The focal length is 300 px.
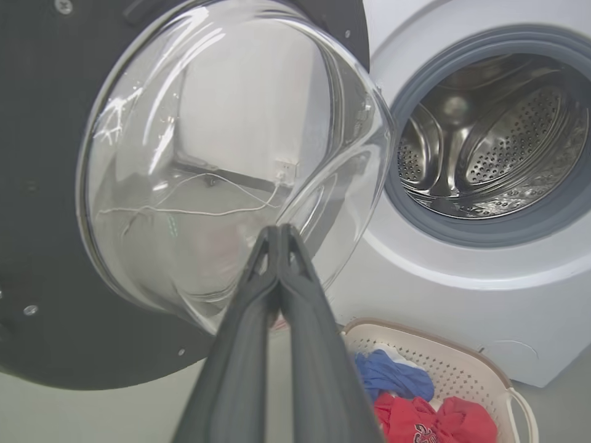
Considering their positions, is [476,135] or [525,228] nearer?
[525,228]

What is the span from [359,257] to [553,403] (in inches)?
21.62

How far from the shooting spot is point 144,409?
21.97 inches

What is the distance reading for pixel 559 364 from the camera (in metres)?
0.599

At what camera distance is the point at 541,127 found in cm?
71.2

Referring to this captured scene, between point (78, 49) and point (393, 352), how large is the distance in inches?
25.35

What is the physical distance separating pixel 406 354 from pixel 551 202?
378mm

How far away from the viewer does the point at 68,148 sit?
0.172 metres

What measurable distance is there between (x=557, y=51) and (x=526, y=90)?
39.0 cm

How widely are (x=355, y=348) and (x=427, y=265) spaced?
21.9 cm

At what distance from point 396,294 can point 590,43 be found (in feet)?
1.609

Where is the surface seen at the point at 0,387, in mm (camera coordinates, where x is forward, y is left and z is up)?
(561, 575, -326)

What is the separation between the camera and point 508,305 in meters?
0.561

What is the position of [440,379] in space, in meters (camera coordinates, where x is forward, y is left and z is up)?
(0.598, -0.285, -0.311)

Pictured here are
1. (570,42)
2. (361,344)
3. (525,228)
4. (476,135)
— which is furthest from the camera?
(476,135)

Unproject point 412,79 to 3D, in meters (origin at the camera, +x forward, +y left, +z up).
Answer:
(0.444, -0.175, 0.213)

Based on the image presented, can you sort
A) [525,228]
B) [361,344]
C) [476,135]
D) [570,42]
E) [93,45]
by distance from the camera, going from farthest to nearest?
1. [476,135]
2. [361,344]
3. [525,228]
4. [570,42]
5. [93,45]

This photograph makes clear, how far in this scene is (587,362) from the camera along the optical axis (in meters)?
0.742

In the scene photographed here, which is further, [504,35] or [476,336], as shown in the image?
[476,336]

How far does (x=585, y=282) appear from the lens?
19.45 inches

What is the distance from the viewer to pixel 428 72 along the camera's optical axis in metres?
0.435

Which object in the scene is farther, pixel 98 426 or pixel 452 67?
pixel 98 426

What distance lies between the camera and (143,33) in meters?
0.174
